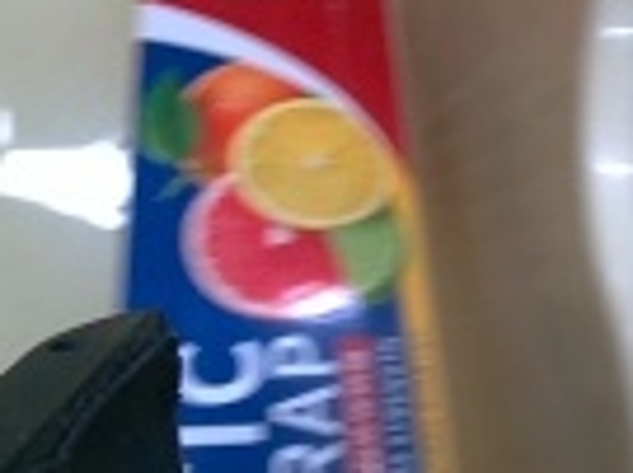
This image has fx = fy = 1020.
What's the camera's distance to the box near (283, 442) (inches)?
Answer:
6.1 in.
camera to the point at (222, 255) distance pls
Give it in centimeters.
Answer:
17.6 cm.
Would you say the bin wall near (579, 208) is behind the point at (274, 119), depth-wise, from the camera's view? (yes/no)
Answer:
No.
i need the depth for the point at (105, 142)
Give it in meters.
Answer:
0.287 m.
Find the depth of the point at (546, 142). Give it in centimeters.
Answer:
17.3 cm.
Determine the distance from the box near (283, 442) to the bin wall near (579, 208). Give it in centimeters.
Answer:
5.9 cm.
